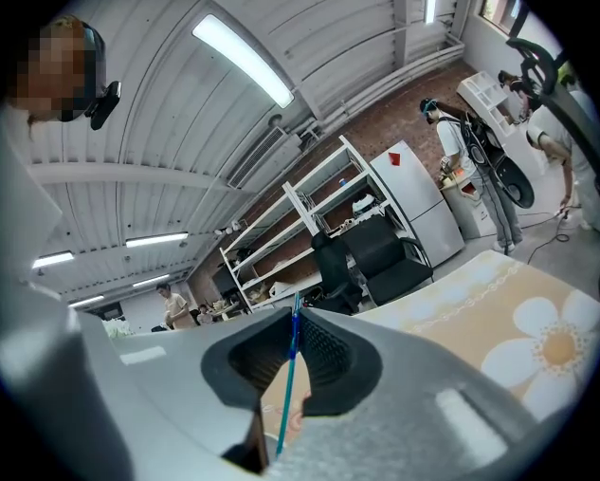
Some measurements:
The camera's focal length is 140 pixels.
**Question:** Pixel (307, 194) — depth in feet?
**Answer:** 7.8 ft.

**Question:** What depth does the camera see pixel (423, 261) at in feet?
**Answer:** 4.5 ft.

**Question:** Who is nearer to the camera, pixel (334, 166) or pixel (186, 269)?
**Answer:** Pixel (334, 166).

